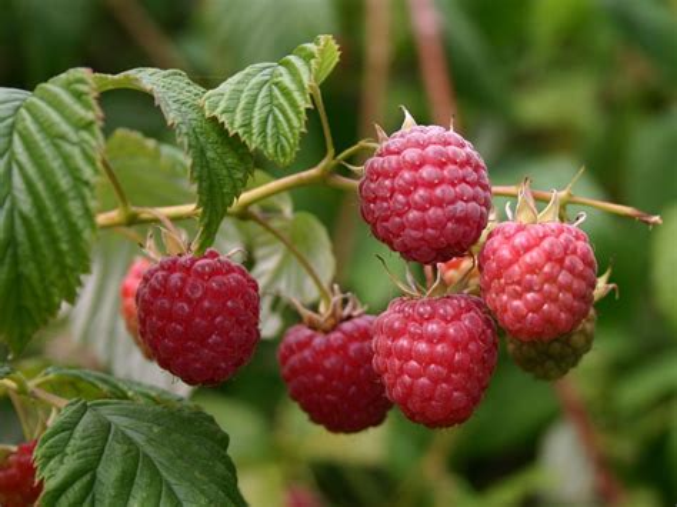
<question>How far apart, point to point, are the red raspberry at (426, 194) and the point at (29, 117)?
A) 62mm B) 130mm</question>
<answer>A)</answer>
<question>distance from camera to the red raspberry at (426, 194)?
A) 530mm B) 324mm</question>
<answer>B)</answer>
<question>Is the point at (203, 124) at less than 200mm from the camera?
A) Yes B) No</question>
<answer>B)</answer>
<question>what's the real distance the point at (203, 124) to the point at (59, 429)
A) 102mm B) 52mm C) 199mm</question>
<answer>B)</answer>
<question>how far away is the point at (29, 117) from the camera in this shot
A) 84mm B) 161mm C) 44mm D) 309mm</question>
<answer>D)</answer>
